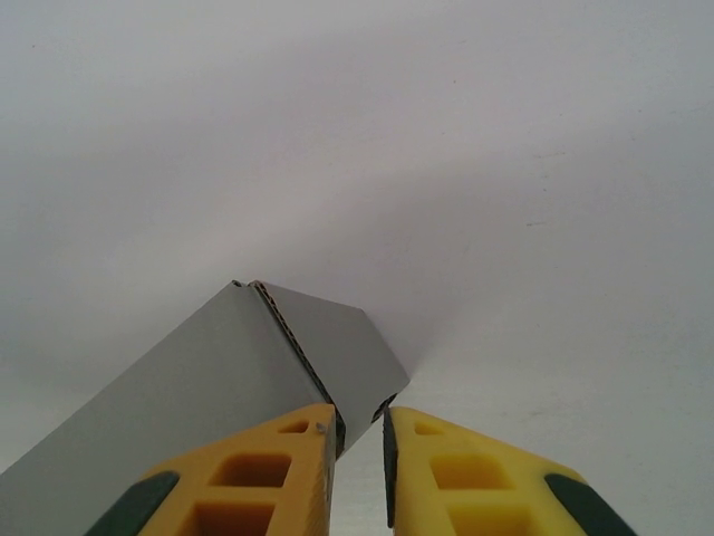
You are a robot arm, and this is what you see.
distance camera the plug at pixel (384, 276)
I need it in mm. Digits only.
Not visible.
